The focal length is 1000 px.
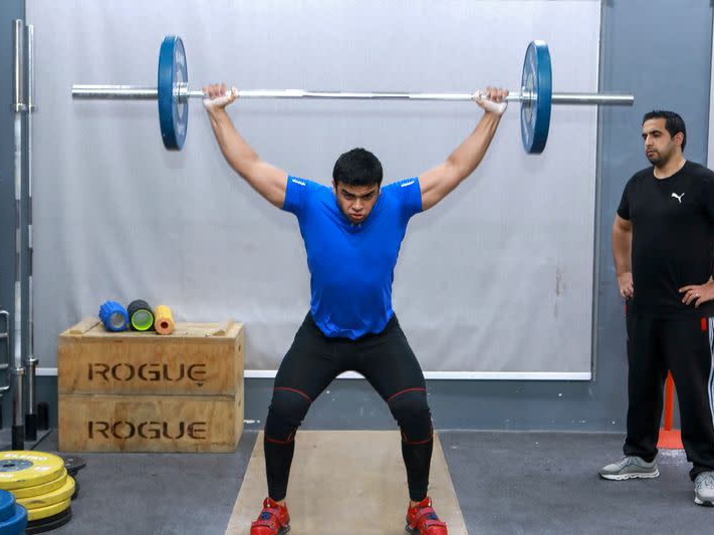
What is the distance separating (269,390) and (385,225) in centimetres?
156

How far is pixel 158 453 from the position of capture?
12.7 feet

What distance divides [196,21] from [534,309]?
6.10 ft

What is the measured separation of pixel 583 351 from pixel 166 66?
7.39ft

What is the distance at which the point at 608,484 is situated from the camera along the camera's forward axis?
357 centimetres

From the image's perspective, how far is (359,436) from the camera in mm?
4180

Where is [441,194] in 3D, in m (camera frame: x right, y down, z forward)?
(0.25, -0.22, 3.01)

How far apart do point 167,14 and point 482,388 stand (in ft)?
6.75

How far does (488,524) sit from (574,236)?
1509 mm

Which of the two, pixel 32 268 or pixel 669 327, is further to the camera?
pixel 32 268

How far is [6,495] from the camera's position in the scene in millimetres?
2647

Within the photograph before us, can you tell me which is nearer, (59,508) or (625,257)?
(59,508)

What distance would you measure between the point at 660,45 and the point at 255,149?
68.8 inches

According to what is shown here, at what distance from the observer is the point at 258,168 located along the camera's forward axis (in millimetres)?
2963

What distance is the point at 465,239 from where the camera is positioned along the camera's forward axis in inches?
166

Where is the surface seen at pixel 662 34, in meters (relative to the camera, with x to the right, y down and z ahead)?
(1.27, -0.97, 4.15)

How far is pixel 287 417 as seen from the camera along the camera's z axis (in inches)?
114

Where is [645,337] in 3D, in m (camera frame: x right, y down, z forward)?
(1.01, 0.25, 3.50)

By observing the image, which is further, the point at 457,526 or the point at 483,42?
the point at 483,42

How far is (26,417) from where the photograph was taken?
13.3 feet

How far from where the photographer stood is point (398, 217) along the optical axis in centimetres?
297
